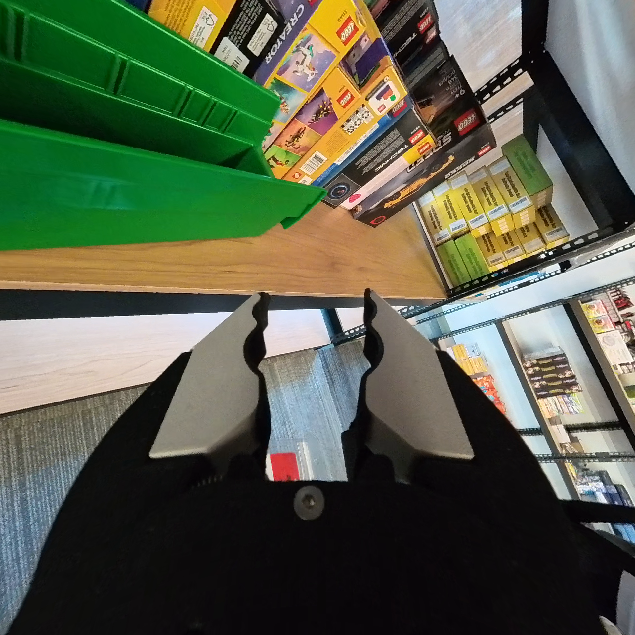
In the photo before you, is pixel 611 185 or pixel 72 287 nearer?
pixel 72 287

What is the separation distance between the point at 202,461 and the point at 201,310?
0.243 m

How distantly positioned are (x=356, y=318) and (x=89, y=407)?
4.160ft

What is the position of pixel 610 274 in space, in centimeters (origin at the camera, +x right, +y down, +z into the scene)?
(262.4, -38.9, 238.4)

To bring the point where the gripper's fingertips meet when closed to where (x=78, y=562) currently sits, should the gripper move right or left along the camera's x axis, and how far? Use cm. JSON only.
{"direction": "left", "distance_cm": 4.1}

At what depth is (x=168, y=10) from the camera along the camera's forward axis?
184 mm

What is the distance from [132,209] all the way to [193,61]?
12.3cm

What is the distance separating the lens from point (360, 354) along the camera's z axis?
5.535ft

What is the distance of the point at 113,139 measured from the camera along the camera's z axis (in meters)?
0.210

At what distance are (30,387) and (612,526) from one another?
3537mm

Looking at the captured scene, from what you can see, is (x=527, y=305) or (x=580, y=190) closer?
(x=580, y=190)

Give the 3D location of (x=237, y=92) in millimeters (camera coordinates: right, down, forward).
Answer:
(-69, -194, 230)

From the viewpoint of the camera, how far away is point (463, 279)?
1.152m

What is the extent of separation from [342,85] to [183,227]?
219mm

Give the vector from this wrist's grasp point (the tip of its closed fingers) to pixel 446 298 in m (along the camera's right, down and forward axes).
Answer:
(0.472, -0.055, 0.819)

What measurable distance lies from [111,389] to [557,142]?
1.469m

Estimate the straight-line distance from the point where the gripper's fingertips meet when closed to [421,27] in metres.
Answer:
0.538

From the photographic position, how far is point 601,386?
2.413 m

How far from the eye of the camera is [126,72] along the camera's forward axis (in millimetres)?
174

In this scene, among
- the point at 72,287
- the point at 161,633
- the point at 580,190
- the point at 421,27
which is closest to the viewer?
the point at 161,633

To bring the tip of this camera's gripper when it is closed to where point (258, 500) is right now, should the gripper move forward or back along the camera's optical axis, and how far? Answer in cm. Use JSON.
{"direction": "back", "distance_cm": 10.2}

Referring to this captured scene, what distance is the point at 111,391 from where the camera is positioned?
631 millimetres

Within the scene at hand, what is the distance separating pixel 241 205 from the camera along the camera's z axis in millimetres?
213

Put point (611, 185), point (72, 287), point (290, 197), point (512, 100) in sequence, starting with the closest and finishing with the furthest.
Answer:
1. point (72, 287)
2. point (290, 197)
3. point (611, 185)
4. point (512, 100)

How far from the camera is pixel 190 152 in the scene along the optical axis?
25.7 cm

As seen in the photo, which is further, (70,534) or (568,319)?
(568,319)

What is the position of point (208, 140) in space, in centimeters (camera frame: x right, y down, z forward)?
(-10.4, -17.0, 25.5)
